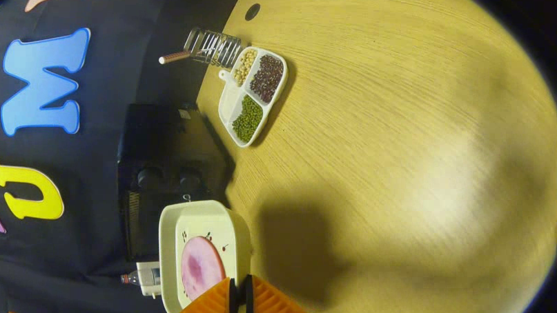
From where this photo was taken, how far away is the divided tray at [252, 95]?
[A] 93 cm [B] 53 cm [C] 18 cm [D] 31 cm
[D]
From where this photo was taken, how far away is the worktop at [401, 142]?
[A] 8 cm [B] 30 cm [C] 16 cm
[C]
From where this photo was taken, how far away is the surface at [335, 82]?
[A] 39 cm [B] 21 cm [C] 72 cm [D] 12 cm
[B]
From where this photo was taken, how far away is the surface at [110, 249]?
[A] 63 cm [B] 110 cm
[A]
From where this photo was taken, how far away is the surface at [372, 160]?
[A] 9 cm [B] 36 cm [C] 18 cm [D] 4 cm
[C]
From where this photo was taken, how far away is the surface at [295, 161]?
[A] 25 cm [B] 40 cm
[A]
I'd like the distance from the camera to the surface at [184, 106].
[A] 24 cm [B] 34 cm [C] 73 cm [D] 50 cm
[D]
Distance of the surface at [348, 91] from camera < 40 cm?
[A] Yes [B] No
[A]
